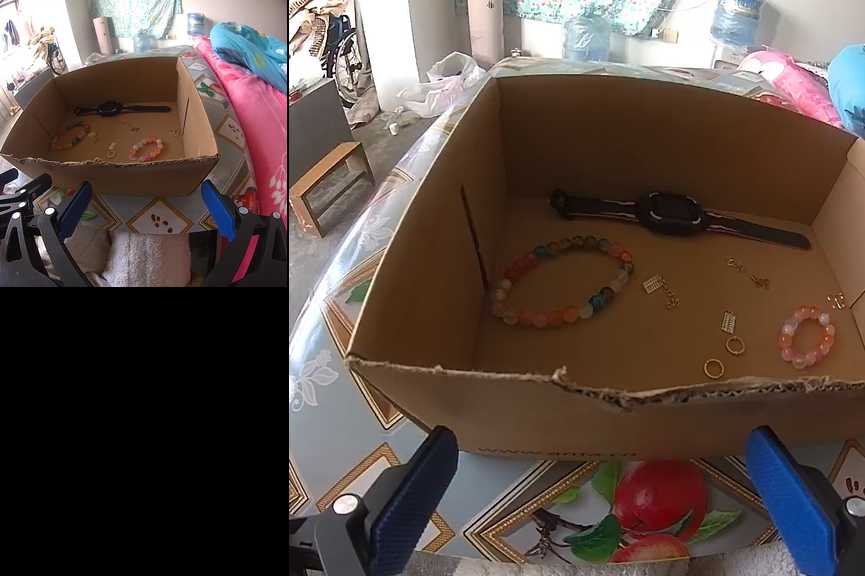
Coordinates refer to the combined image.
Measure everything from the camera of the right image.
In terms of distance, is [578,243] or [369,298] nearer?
[369,298]

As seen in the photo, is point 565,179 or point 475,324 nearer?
point 475,324

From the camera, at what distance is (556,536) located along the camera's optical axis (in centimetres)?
14.9

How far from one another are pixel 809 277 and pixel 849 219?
0.066 m

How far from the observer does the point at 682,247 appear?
270mm

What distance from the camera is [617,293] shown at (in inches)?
9.49

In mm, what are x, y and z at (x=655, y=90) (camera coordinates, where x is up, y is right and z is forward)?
(144, 53, 225)

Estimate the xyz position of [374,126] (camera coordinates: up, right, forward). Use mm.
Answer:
(870, -1053, 1510)

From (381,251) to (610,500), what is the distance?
0.251 metres

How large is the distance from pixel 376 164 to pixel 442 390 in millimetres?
1502

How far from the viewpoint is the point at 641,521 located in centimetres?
15.4

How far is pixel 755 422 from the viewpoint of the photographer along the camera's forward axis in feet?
0.360

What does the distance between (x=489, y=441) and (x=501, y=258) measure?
14.7cm

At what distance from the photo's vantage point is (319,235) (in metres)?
0.978

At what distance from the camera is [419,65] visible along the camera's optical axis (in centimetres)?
146.4

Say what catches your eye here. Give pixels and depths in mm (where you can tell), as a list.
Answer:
- large multicoloured bead bracelet (563, 281)
- black wristwatch (676, 216): 273 mm
- small pink-and-orange bead bracelet (806, 336)
- open brown cardboard box (714, 413): 99 mm
- fruit-patterned worktop (645, 500): 160 mm

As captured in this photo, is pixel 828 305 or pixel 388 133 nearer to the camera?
pixel 828 305

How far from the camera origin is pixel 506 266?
25.4cm
